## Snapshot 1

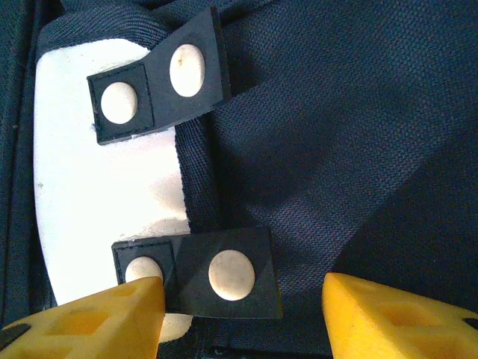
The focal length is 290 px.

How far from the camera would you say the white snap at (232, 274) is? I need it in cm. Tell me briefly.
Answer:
The depth of the white snap at (232, 274) is 8.1 cm.
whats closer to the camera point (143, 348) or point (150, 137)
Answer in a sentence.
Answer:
Comparing point (143, 348) and point (150, 137), the smaller distance from the camera belongs to point (143, 348).
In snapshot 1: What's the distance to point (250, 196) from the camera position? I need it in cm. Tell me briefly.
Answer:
Point (250, 196) appears at a camera distance of 10.1 cm.
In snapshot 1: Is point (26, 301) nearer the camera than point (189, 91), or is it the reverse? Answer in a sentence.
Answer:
Of point (26, 301) and point (189, 91), the shallower in depth is point (189, 91).
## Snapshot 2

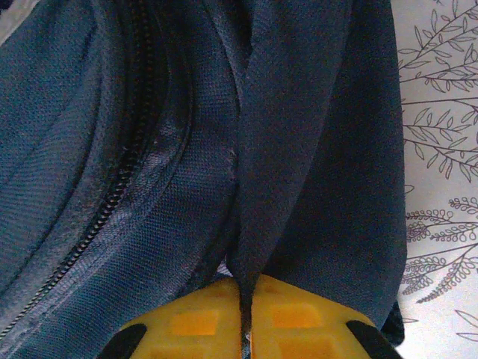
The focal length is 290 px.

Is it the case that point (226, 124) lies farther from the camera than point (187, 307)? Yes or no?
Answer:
Yes.
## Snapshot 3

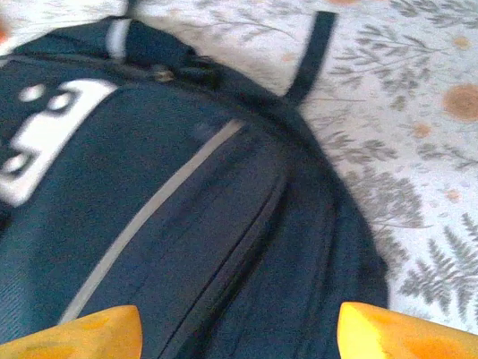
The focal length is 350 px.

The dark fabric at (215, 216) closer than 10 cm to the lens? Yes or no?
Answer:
No.
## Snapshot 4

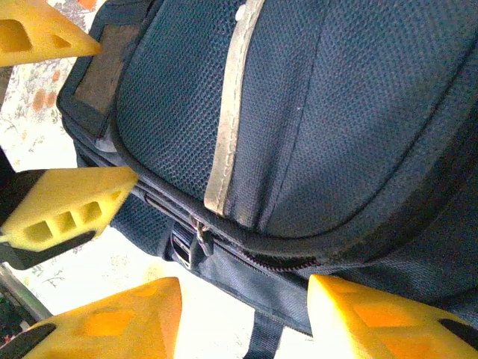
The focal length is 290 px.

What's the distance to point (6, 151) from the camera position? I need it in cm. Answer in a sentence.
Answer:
As far as I can tell, point (6, 151) is 51.9 cm from the camera.
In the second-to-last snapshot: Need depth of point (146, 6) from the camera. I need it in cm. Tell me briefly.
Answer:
Along the camera's viewing axis, point (146, 6) is 42.4 cm out.
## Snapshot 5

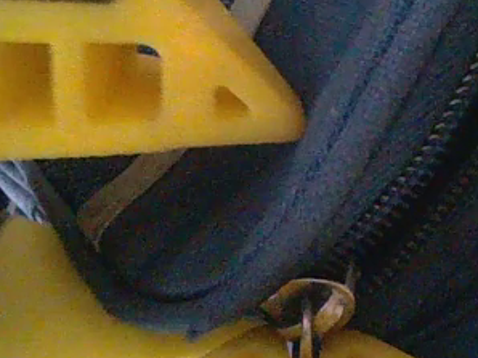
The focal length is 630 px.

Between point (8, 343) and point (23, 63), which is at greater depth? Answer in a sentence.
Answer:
Comparing point (23, 63) and point (8, 343), the more distant object is point (8, 343).
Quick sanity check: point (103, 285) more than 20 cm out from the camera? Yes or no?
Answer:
No.
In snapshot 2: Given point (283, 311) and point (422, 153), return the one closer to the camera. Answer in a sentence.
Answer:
Of point (283, 311) and point (422, 153), the one in front from the camera's view is point (283, 311).
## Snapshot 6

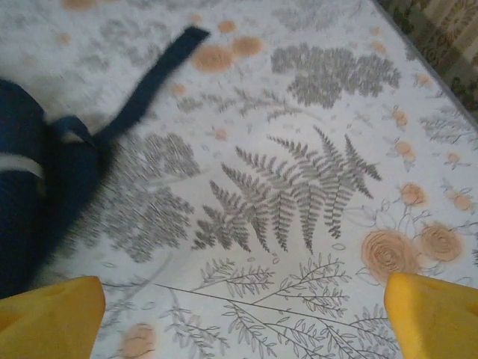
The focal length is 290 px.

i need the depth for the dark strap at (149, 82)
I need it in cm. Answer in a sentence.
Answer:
The dark strap at (149, 82) lies at roughly 27.2 cm from the camera.
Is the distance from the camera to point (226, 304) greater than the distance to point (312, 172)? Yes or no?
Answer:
No.
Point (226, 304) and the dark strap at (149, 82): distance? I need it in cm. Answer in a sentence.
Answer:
The distance from point (226, 304) to the dark strap at (149, 82) is 20.5 cm.
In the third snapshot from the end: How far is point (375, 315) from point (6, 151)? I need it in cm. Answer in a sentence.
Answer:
Measured point to point, point (375, 315) and point (6, 151) are 64.5 cm apart.
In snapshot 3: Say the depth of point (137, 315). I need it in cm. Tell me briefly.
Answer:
The camera is separated from point (137, 315) by 9.0 cm.
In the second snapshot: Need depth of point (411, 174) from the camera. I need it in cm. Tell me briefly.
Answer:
Point (411, 174) appears at a camera distance of 12.3 cm.
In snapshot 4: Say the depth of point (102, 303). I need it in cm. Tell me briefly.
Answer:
The camera is separated from point (102, 303) by 7.2 cm.
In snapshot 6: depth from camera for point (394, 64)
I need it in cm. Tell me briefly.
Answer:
In camera coordinates, point (394, 64) has a depth of 30.0 cm.
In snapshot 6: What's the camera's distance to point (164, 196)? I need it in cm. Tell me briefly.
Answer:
Point (164, 196) is at a depth of 21.9 cm.
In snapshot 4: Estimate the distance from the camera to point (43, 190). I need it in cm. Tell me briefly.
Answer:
Along the camera's viewing axis, point (43, 190) is 15.2 cm out.
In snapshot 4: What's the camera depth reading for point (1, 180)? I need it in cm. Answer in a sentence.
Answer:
The estimated depth of point (1, 180) from the camera is 15.8 cm.
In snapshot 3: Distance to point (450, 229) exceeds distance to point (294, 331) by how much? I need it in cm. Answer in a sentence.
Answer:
From the camera, point (450, 229) is more distant than point (294, 331) by 9.6 cm.
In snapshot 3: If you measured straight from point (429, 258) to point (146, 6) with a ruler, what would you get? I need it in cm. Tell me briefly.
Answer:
distance from point (429, 258) to point (146, 6) is roughly 41.0 cm
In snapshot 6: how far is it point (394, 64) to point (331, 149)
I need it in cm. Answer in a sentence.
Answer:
The vector from point (394, 64) to point (331, 149) has a length of 13.7 cm.
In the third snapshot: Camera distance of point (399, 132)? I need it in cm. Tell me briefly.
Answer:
The distance from the camera to point (399, 132) is 33.4 cm.
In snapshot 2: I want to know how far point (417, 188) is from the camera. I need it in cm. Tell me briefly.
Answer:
Measured from the camera, point (417, 188) is 12.2 cm away.
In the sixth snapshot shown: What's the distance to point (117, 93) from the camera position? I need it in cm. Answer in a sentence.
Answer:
As far as I can tell, point (117, 93) is 26.6 cm from the camera.
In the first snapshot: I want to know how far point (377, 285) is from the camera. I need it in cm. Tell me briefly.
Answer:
Measured from the camera, point (377, 285) is 7.9 cm away.
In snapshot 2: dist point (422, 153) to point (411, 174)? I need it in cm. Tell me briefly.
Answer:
The Euclidean distance from point (422, 153) to point (411, 174) measures 1.0 cm.
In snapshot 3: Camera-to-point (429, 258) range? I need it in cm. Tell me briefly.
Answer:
Point (429, 258) lies at roughly 29.4 cm from the camera.
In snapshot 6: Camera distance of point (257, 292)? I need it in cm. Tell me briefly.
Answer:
The z-distance from the camera to point (257, 292) is 18.9 cm.
